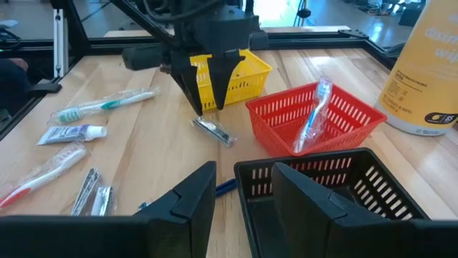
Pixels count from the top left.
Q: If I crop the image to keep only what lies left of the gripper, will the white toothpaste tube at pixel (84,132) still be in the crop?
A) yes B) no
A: A
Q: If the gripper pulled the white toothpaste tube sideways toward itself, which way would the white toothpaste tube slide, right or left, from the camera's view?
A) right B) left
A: A
